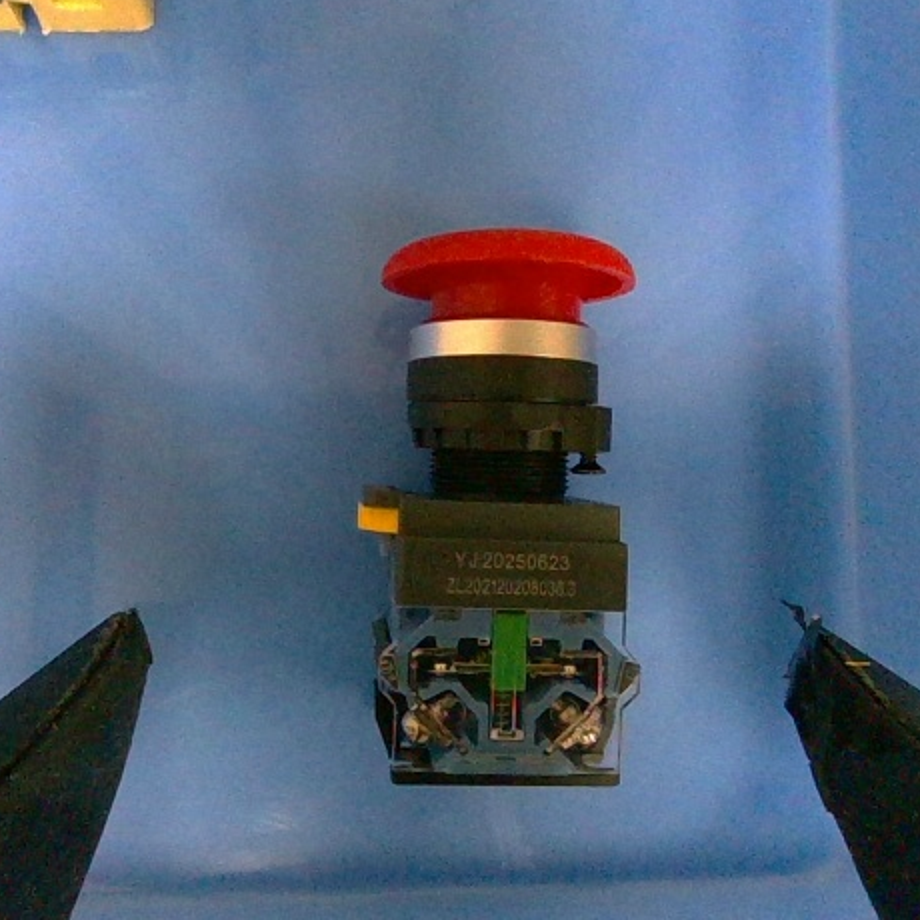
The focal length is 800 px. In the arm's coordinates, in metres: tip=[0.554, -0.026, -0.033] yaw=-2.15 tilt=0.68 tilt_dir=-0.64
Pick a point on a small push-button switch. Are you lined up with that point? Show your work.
Small push-button switch: pixel (509, 563)
Spot straight below the gripper: (457, 620)
Error right in the picture ≈ 0.006 m
Error up in the picture ≈ 0.007 m
Picture right, in the arm's axes = (cos(yaw), sin(yaw)) = (cos(-2.15), sin(-2.15)) = (-0.547, -0.837)
Picture up, in the arm's axes = (-sin(yaw), cos(yaw)) = (0.837, -0.547)
Move = error right × picture right + error up × picture up = 0.006 × (-0.547, -0.837) + 0.007 × (0.837, -0.547) = (0.003, -0.009) m
Target = tip + move = (0.554, -0.026) + (0.003, -0.009) = (0.557, -0.035) m
Length of the move = √(0.003² + (-0.009)²) = 0.009 m
Lined up (within 0.02 m)? 0.009 < 0.02, so yes
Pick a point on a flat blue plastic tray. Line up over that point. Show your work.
Flat blue plastic tray: pixel (51, 403)
Spot straight below the gripper: (457, 620)
Error right in the picture ≈ -0.064 m
Error up in the picture ≈ 0.032 m
Picture right, in the arm's axes = (cos(yaw), sin(yaw)) = (cos(-2.15), sin(-2.15)) = (-0.547, -0.837)
Picture up, in the arm's axes = (-sin(yaw), cos(yaw)) = (0.837, -0.547)
Move = error right × picture right + error up × picture up = -0.064 × (-0.547, -0.837) + 0.032 × (0.837, -0.547) = (0.062, 0.036) m
Target = tip + move = (0.554, -0.026) + (0.062, 0.036) = (0.616, 0.010) m
Length of the move = √(0.062² + 0.036²) = 0.072 m
Already lined up (within 0.02 m)? 0.072 ≥ 0.02, so no
